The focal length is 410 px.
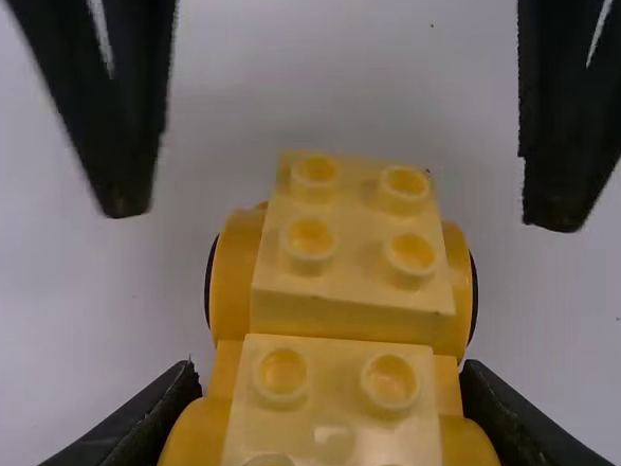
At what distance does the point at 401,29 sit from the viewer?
0.712 ft

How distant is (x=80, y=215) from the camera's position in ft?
0.456

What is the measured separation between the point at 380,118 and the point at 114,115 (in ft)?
0.397

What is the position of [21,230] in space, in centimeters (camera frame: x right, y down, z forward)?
(-9.4, -0.1, 13.5)

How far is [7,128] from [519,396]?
0.650 feet

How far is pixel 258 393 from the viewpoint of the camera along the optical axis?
0.209 feet

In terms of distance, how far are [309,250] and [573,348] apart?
0.085 metres

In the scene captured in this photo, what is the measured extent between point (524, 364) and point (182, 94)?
0.165 metres

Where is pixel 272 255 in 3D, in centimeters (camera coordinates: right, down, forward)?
(-0.7, 0.4, 7.4)

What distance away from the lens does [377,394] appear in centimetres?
6.4

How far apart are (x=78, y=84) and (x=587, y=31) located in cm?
8.6

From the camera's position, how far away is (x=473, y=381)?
0.270ft

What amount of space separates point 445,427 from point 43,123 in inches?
7.17

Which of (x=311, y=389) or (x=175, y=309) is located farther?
(x=175, y=309)

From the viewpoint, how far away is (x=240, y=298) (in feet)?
0.273

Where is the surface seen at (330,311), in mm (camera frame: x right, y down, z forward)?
(3, 13, 71)

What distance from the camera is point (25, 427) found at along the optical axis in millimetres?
99

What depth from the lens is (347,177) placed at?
0.279 ft

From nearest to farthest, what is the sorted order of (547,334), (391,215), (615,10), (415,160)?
1. (615,10)
2. (391,215)
3. (547,334)
4. (415,160)

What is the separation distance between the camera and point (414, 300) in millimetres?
71

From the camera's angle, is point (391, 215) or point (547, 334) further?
point (547, 334)

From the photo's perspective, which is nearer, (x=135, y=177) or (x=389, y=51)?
(x=135, y=177)

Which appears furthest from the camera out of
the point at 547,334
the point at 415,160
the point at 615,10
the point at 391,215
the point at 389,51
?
the point at 389,51
